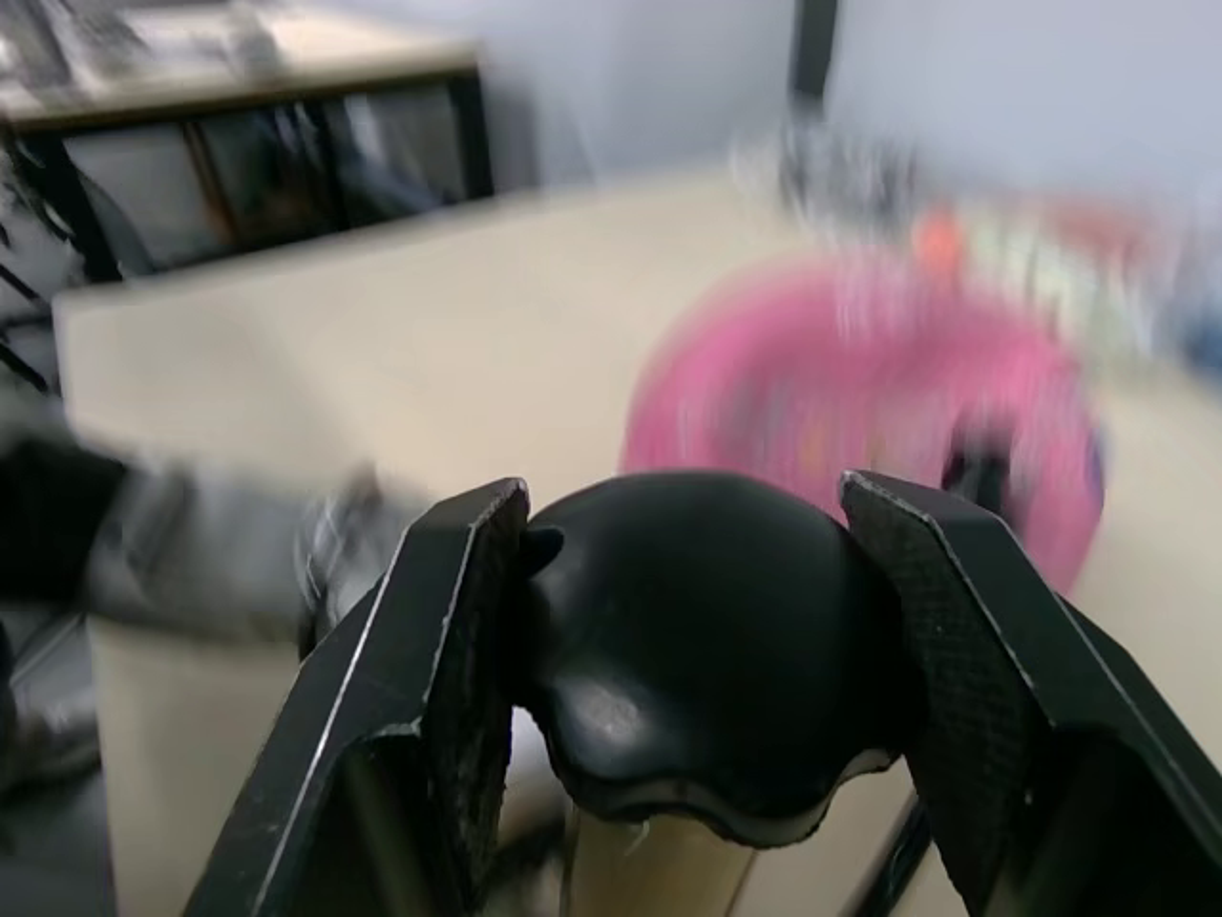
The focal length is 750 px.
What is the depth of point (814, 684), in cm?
7.0
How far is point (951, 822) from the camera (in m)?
0.07
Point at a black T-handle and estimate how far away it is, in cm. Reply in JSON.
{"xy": [695, 650], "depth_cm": 7.1}
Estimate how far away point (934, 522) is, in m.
0.07
